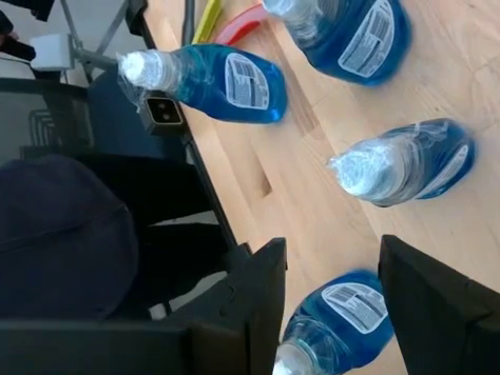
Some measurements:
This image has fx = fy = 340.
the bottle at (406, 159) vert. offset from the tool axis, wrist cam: Up 1.3 centimetres
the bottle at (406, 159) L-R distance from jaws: Right 4.2 centimetres
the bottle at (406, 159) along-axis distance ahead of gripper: 6.6 centimetres
